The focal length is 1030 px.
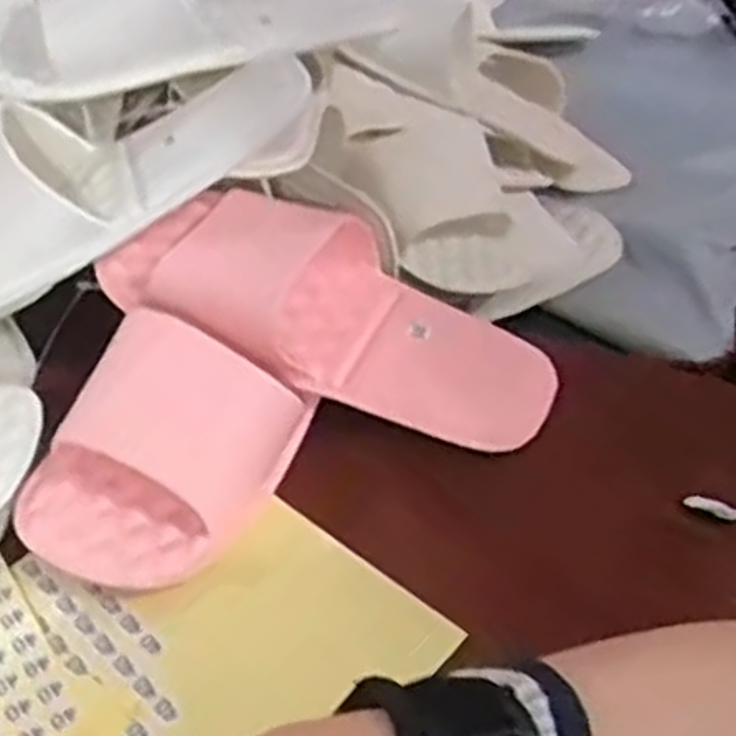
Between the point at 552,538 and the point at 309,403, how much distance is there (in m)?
0.129

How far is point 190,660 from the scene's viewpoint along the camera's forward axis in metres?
0.411

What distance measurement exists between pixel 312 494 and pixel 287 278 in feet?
0.373

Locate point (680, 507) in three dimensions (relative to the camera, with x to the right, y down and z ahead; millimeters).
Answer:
(136, 61, 469)

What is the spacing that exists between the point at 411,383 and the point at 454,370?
22 mm

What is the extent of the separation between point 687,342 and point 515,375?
0.292 metres

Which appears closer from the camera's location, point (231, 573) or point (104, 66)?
point (231, 573)

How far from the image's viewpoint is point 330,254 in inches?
20.89

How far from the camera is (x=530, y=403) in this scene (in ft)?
1.638

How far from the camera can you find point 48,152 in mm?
563

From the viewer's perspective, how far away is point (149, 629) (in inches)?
16.67

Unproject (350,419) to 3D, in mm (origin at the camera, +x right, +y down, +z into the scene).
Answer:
(-9, 25, 500)

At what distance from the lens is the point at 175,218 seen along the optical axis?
1.763ft

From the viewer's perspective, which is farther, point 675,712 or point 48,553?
point 48,553

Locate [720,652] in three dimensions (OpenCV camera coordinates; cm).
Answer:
(11.8, 9.6, 36.1)

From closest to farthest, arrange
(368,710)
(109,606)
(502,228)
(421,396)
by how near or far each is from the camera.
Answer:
(368,710), (109,606), (421,396), (502,228)

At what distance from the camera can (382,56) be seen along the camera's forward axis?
780mm

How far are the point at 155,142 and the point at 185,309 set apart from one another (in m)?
0.094

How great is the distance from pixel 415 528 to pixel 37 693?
18.0cm

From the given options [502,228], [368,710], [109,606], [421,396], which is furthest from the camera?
[502,228]

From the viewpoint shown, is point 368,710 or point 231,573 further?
point 231,573

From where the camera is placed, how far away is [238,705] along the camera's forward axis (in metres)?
0.397

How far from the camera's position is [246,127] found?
52.9 cm
